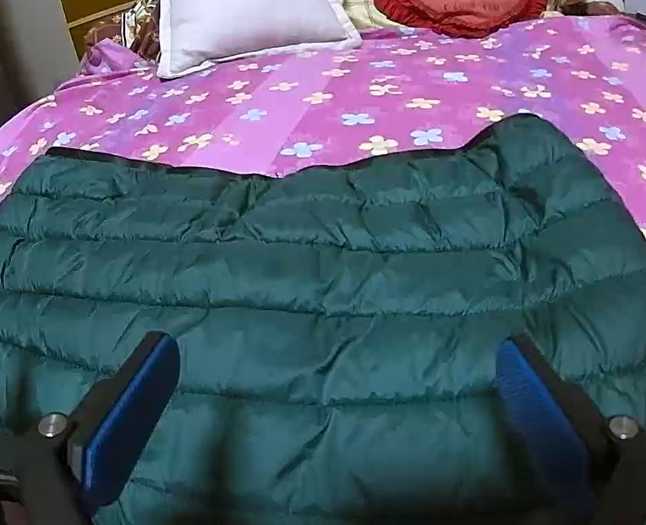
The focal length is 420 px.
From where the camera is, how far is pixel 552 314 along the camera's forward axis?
0.158 metres

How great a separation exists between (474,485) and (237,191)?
0.726 ft

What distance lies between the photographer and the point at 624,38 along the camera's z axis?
630 mm

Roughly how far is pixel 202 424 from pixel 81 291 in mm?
108

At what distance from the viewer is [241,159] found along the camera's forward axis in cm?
45.6

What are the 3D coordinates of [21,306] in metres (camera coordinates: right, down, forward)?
(-0.177, 0.030, 0.200)

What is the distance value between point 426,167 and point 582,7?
3.182 ft

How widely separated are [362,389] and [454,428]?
0.037 metres

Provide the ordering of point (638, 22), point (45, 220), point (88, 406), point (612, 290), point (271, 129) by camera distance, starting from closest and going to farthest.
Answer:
point (88, 406), point (612, 290), point (45, 220), point (271, 129), point (638, 22)

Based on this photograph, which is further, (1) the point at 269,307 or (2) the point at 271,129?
(2) the point at 271,129

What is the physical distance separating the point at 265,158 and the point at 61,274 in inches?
11.30

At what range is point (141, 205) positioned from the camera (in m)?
0.243

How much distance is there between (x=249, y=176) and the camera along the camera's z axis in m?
0.286

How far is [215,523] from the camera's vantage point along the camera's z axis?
12.7 cm

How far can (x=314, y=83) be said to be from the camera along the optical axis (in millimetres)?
603

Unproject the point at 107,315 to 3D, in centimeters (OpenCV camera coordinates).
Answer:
(-10.4, 2.7, 18.3)

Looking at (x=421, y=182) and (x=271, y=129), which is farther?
(x=271, y=129)

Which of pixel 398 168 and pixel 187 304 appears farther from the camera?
pixel 398 168

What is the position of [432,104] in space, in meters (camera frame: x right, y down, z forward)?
(0.143, -0.204, 0.505)

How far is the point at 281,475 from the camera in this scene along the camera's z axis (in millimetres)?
136

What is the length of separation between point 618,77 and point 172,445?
0.791m

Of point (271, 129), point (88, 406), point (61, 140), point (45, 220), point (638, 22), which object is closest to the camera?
point (88, 406)

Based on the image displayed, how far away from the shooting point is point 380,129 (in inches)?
18.49
